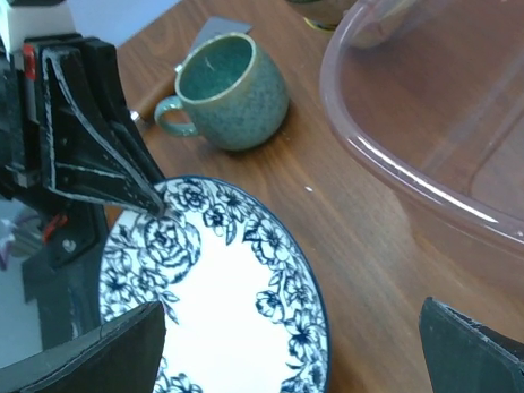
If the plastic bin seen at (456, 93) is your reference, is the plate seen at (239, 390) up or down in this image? Down
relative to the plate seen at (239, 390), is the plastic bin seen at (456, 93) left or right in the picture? Right
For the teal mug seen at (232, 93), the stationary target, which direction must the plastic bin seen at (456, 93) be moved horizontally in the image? Left
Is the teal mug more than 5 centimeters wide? Yep
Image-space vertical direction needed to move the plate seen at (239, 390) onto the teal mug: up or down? Up
